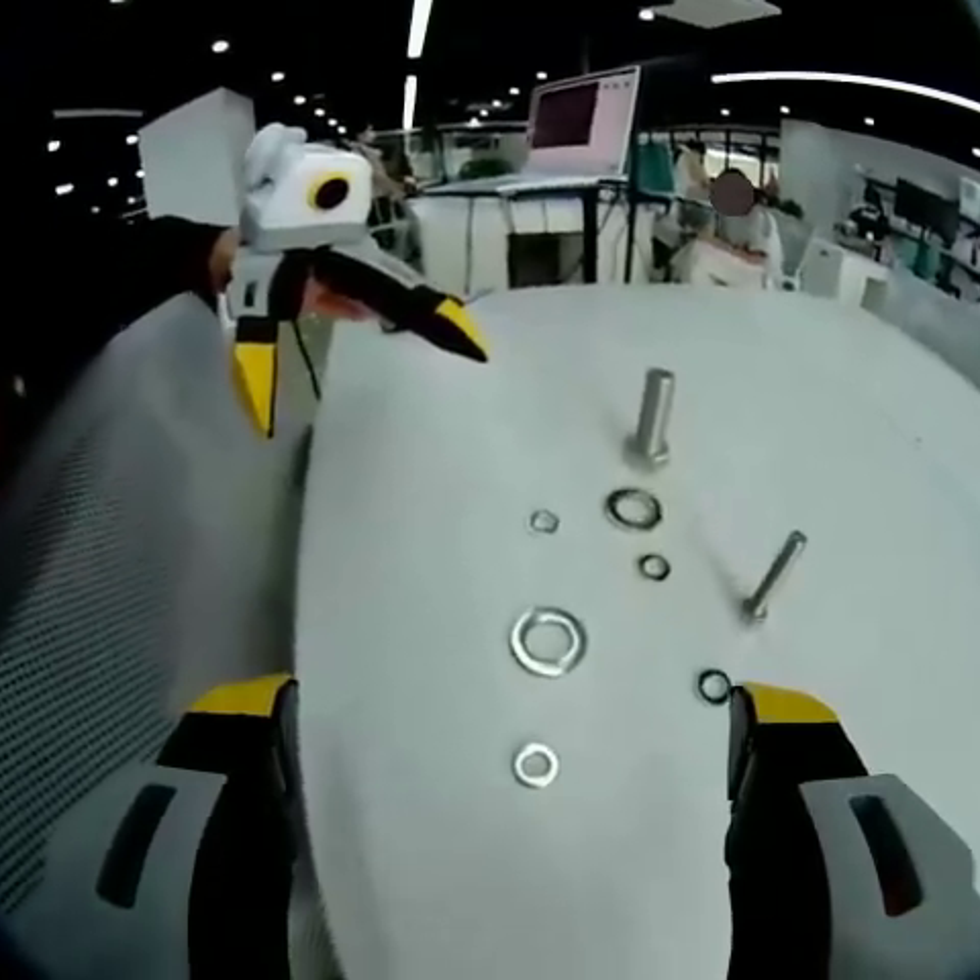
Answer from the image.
**Let's figure out how wide the washer seen at 544,613 is.
(A) 5.0 centimetres (B) 3.4 centimetres**
(B)

**Depth to the washer seen at 544,613, please.
(A) 20.5 centimetres (B) 42.0 centimetres**
(A)

